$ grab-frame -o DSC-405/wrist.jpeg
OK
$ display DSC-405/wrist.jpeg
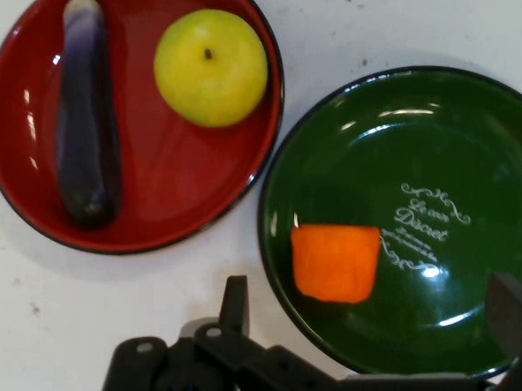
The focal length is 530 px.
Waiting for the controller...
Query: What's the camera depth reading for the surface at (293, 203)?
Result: Maybe 0.409 metres.
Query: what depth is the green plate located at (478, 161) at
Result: 0.399 metres from the camera.
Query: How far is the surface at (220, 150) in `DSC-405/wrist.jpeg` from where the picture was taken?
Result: Estimated at 0.436 metres.
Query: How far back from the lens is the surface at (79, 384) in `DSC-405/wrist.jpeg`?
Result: The camera is 0.419 metres from the surface at (79, 384) in `DSC-405/wrist.jpeg`.
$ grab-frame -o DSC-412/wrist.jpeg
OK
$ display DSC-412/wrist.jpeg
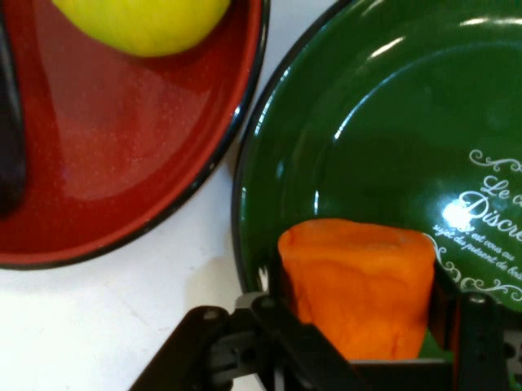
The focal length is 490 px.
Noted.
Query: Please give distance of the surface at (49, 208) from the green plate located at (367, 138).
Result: They're about 0.170 metres apart.
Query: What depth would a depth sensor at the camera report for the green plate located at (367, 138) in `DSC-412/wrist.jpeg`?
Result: Looks like 0.234 metres.
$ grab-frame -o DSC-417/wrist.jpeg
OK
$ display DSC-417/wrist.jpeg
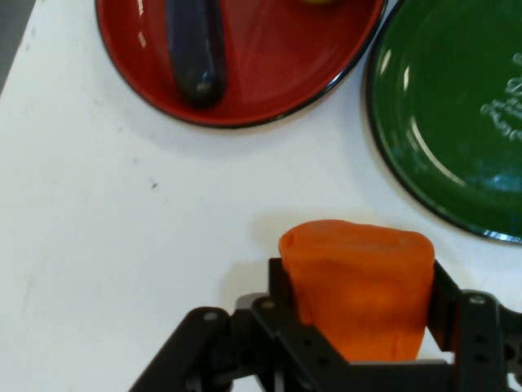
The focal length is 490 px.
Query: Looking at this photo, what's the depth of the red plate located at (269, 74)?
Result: Roughly 0.419 metres from the viewpoint.
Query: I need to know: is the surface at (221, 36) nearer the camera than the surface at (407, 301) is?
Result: no
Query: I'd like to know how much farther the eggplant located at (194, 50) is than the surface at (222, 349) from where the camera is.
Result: Looks like 0.278 metres.
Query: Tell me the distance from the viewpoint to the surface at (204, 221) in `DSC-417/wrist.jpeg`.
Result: 0.427 metres.
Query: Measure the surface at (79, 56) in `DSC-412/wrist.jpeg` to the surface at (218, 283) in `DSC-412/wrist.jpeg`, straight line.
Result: About 0.141 metres apart.
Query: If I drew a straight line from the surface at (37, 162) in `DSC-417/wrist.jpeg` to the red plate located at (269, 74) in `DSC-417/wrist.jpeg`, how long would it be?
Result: I'd say 0.237 metres.
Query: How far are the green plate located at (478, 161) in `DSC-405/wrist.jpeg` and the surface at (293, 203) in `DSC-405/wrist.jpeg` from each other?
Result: I get 0.141 metres.
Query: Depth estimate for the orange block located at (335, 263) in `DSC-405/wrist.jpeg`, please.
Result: The orange block located at (335, 263) in `DSC-405/wrist.jpeg` sits about 0.345 metres away.
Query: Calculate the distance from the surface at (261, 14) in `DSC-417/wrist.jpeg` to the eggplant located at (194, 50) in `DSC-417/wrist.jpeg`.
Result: Around 0.067 metres, point to point.
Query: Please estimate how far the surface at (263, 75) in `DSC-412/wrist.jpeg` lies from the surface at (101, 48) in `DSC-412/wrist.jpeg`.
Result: approx 0.089 metres
